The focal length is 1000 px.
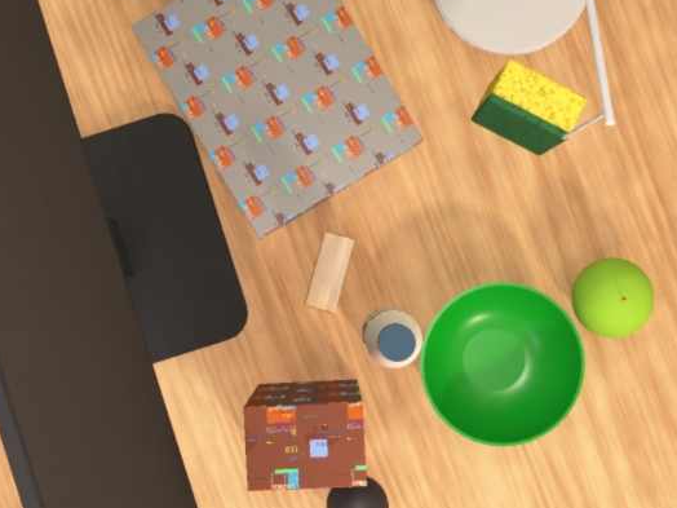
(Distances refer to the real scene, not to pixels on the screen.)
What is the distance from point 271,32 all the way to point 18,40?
0.261m

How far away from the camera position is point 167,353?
3.035 feet

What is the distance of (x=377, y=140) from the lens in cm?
91.3

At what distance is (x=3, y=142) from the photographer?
0.601 metres

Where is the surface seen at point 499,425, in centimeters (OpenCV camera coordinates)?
(14.6, 15.6, 91.3)

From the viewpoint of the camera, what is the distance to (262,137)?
91.2 centimetres

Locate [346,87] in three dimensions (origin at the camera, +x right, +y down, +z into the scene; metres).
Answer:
(0.008, -0.151, 0.914)

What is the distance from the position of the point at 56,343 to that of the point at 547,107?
39.4cm

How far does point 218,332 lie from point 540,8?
421mm

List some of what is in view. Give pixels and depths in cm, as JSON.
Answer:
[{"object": "monitor", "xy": [57, 259], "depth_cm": 63.9}, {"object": "bowl", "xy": [501, 363], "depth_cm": 93.3}, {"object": "block", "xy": [330, 272], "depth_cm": 90.6}]

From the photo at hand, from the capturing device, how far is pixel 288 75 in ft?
2.998

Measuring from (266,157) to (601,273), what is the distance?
315mm

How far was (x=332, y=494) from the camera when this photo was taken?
89.4 centimetres

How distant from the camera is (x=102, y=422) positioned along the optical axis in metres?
0.624

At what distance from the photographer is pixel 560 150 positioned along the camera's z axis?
3.089 feet
